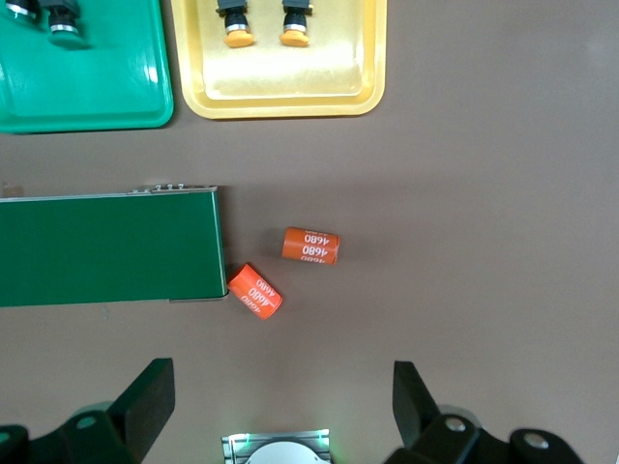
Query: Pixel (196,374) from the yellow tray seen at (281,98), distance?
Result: About 476 mm apart.
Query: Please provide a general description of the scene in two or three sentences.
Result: The photo shows a grey-brown surface with a green tray and a yellow tray along the upper edge, and a large green object at the left. Two small orange items bearing white lettering lie near the middle. Dark gripper parts are visible in the lower corners.
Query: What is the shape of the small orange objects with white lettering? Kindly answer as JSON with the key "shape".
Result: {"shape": "cylinder"}
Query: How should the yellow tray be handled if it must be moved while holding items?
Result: Keep it level.
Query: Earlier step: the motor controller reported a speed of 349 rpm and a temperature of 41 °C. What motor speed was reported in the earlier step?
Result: 349 rpm
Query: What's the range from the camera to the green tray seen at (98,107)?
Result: The green tray seen at (98,107) sits about 512 mm away.
